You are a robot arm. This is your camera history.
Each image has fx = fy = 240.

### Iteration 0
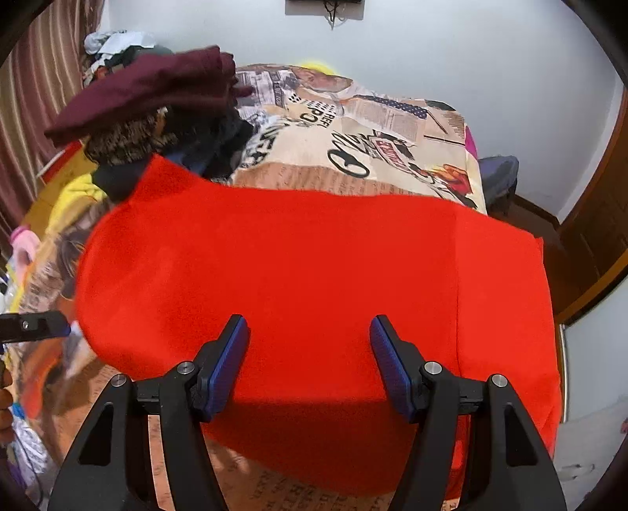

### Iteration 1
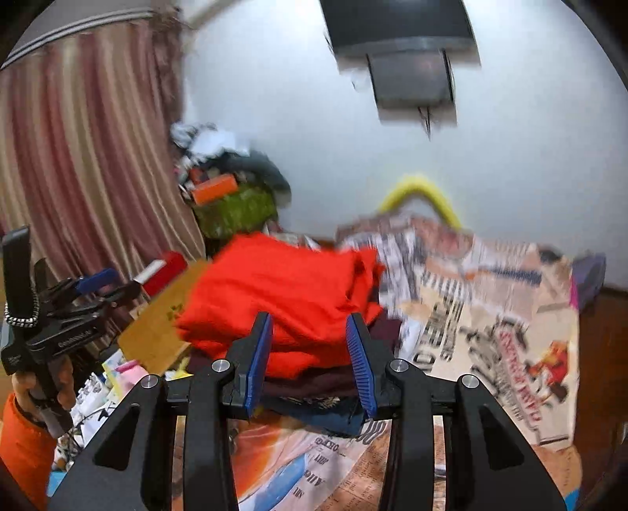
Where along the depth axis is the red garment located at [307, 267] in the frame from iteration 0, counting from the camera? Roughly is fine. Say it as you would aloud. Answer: One hundred sixty-three millimetres
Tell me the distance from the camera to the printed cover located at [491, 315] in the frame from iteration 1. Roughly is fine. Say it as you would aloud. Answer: Four hundred forty-one millimetres
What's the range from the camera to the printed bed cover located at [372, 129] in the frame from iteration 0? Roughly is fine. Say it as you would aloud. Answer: Four hundred seventy-five millimetres
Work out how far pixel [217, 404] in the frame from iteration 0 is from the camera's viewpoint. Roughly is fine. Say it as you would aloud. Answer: Sixty-eight millimetres
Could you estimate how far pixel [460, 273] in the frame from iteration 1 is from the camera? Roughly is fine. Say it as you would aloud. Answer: Five hundred thirty-eight millimetres
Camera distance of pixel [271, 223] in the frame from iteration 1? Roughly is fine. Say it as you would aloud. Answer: One thousand seven hundred thirty millimetres
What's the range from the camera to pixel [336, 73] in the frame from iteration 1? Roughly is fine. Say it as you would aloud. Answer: One thousand fourteen millimetres
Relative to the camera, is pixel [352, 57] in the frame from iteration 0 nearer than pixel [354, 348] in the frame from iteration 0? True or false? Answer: False
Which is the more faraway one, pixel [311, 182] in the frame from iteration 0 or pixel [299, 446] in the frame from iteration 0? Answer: Pixel [311, 182] in the frame from iteration 0
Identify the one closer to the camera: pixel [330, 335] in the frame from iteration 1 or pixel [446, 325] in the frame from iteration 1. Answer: Pixel [330, 335] in the frame from iteration 1
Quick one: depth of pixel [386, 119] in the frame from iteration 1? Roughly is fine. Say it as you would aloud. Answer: One thousand sixty-four millimetres
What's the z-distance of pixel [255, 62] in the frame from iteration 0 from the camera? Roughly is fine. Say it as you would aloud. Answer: One thousand twenty-seven millimetres
